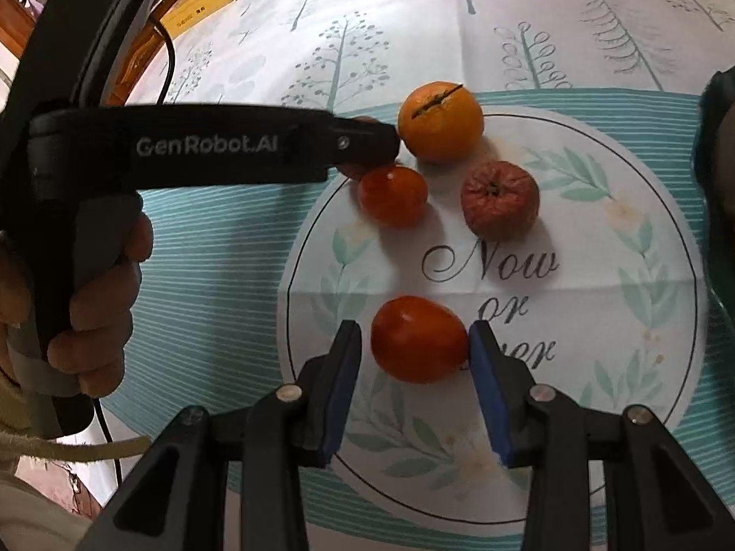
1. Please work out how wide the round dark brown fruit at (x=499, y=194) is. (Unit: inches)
1.2 in
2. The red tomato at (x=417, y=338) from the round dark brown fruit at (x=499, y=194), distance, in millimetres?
approx 59 mm
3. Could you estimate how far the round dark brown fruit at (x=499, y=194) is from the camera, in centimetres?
Its depth is about 12.0 cm.
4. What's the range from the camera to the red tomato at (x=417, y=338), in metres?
Close to 0.110 m.
